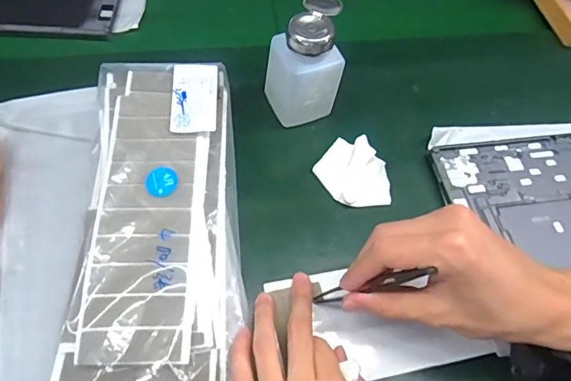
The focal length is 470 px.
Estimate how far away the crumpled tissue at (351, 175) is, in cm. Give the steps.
Edges: (312, 171), (386, 171)
True size ~ 6.7 cm
Size in pixels = 386 - 312 = 74 px
Distance = focal length * true size / size in pixels = 470 * 6.7 / 74 = 42.6 cm
